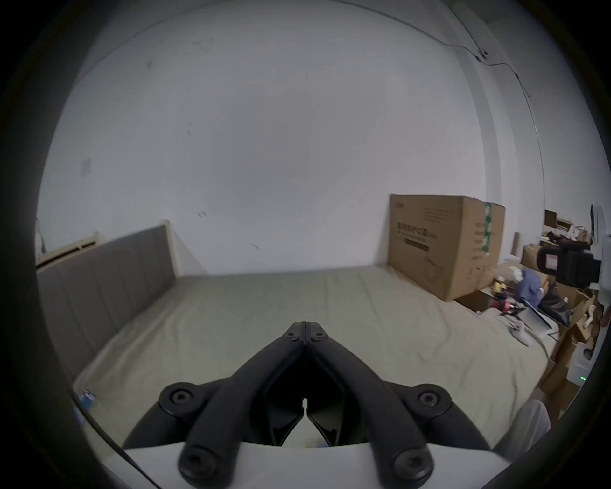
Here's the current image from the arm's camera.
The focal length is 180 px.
(1) Check if point (464, 271) is closer to camera than point (326, 260). Return JSON.
Solution: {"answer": true}
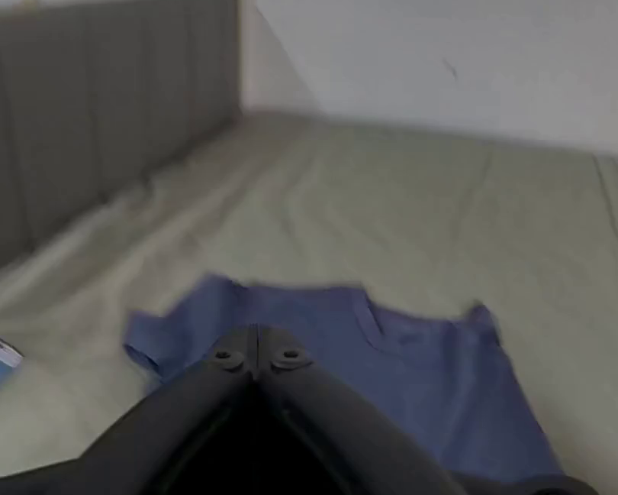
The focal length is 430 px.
(2) Check if point (460, 266) is closer to camera than point (339, 59). Return JSON.
Solution: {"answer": true}
